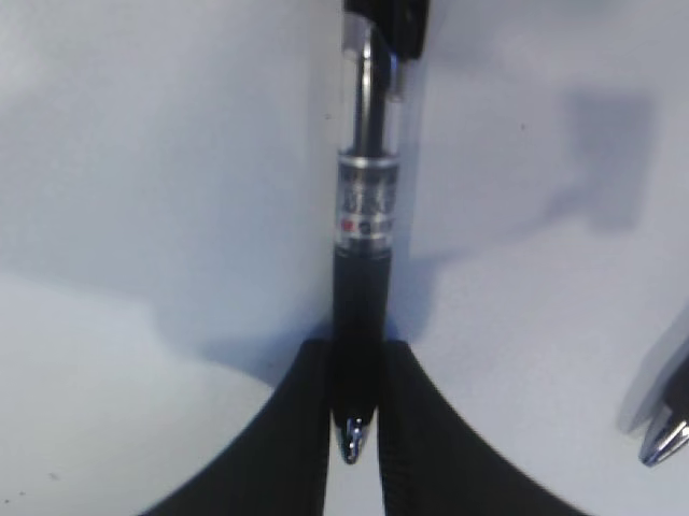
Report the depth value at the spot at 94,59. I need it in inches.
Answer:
around 3.7 inches
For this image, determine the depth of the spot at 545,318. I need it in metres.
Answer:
around 0.121 metres
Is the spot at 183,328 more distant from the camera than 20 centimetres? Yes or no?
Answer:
no
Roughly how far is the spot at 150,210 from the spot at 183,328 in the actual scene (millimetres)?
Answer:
around 27 millimetres
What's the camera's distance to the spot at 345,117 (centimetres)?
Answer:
around 9.5 centimetres
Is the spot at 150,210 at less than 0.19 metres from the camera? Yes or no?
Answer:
yes
